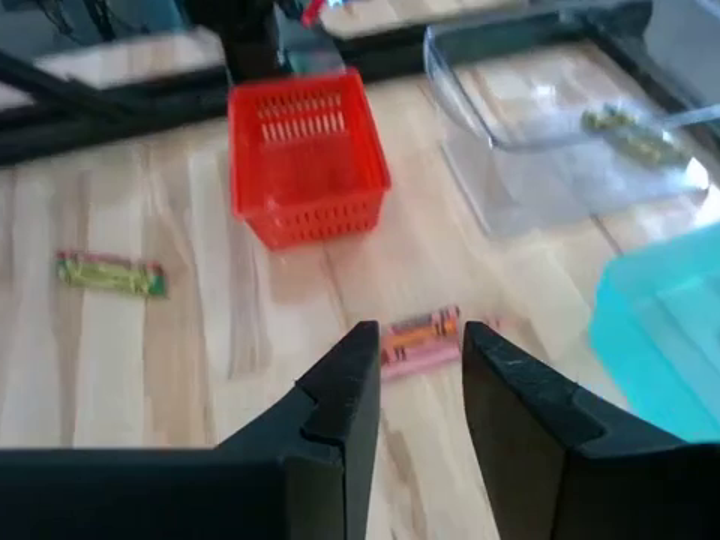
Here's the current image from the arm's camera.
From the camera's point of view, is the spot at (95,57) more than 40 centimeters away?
yes
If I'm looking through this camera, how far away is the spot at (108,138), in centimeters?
around 47.5 centimeters
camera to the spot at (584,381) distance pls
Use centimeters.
around 30.4 centimeters
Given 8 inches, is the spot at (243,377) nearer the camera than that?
no
